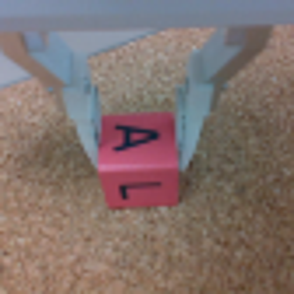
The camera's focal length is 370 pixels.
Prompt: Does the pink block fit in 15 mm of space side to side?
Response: No.

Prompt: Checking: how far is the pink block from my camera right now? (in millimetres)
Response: 169

